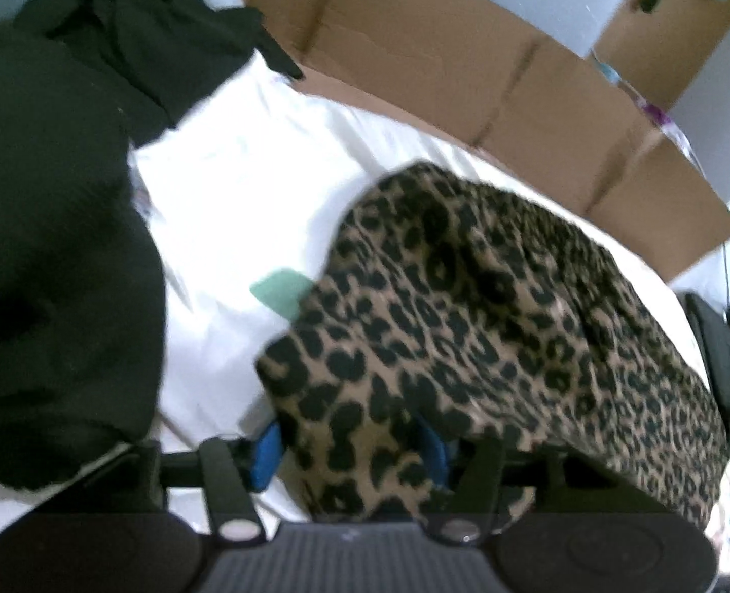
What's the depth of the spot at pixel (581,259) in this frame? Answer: 36.2 cm
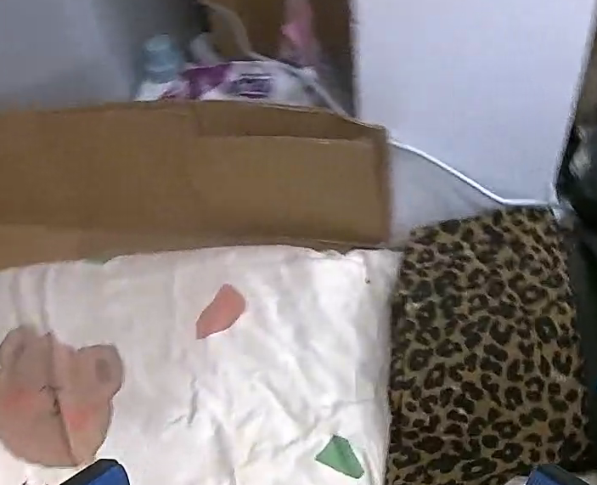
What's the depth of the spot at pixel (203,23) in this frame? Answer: 100.9 cm
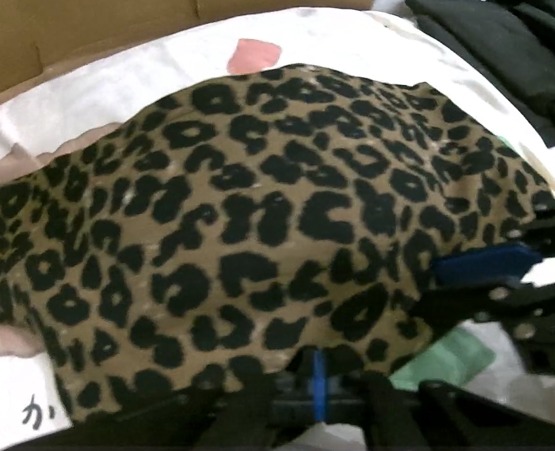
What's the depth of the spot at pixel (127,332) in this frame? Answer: 13.1 cm
